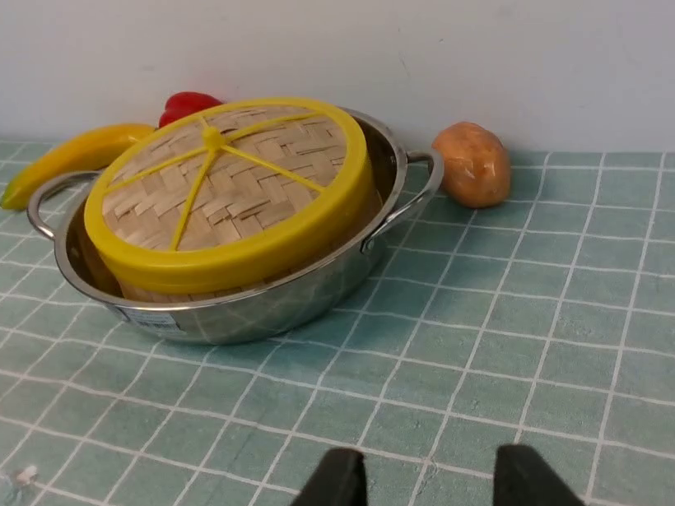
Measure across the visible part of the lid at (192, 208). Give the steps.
Actual size ≈ 20.9 cm
Endpoints: (94, 244), (365, 147)
Size in the image = sqrt((365 - 94)^2 + (244 - 147)^2) = 288 px
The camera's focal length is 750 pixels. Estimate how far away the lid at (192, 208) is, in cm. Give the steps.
Distance from the camera = focal length * actual size / size in the image = 750 * 20.9 / 288 = 54.4 cm
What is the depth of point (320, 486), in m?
0.101
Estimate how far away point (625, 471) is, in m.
0.414
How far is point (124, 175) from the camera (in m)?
0.586
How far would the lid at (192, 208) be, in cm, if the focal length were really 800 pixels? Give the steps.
Distance from the camera = focal length * actual size / size in the image = 800 * 20.9 / 288 = 58.1 cm
